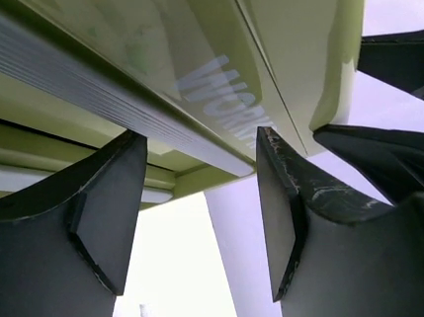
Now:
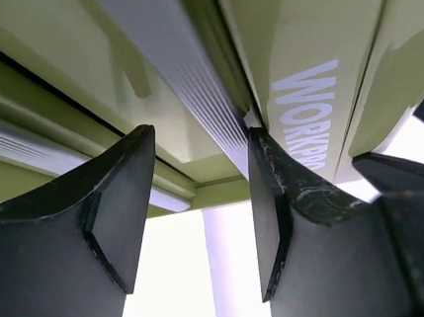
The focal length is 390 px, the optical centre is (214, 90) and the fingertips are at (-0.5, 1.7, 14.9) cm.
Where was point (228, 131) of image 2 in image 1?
[160, 129]
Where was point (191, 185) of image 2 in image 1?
[170, 175]
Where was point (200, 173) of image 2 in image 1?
[176, 163]
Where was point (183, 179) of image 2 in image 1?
[161, 171]
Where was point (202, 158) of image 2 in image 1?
[167, 151]
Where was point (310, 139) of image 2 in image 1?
[252, 124]
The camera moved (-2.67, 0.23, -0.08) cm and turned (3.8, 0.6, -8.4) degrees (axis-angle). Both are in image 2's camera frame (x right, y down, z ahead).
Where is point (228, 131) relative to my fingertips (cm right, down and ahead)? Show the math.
Same point in image 1: (160, 129)
Lens distortion: small
Corrected for the turn = (160, 129) rotated by (-3.8, -0.6, 8.4) degrees = (148, 147)
Shift in x = 148 - 228 = -80 px
Pixels from centre = 148 - 214 = -66 px
Depth = (focal length * move right - pixels from centre * move ahead) / shift = (390 * (-2.67) - (-66) * (-0.08)) / (-80) = (-1041.3 - 5.28) / (-80) = -1046.58 / (-80) = 13.1 cm
Right of the camera = (x - centre x) * depth / focal length = (228 - 214) * 13.1 / 390 = 0.5 cm
Down from the camera = (y - centre y) * depth / focal length = (131 - 90) * 13.1 / 390 = 1.4 cm
From the fingertips = (right, down, depth) - fingertips = (0.5, 1.4, 13.1) - (-0.5, 1.7, 14.9) = (1.0, -0.3, -1.8) cm
Between the fingers? maybe
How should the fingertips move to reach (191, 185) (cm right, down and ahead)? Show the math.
Same point in image 1: (170, 175)
Lens distortion: small
Corrected for the turn = (170, 175) rotated by (-3.8, -0.6, 8.4) degrees = (151, 195)
Shift in x = 151 - 191 = -40 px
Pixels from centre = 151 - 214 = -63 px
Depth = (focal length * move right - pixels from centre * move ahead) / shift = (390 * (-2.67) - (-63) * (-0.08)) / (-40) = (-1041.3 - 5.04) / (-40) = -1046.34 / (-40) = 26.2 cm
Right of the camera = (x - centre x) * depth / focal length = (191 - 214) * 26.2 / 390 = -1.5 cm
Down from the camera = (y - centre y) * depth / focal length = (185 - 90) * 26.2 / 390 = 6.4 cm
From the fingertips = (right, down, depth) - fingertips = (-1.5, 6.4, 26.2) - (-0.5, 1.7, 14.9) = (-1.0, 4.7, 11.3) cm
Between the fingers? no
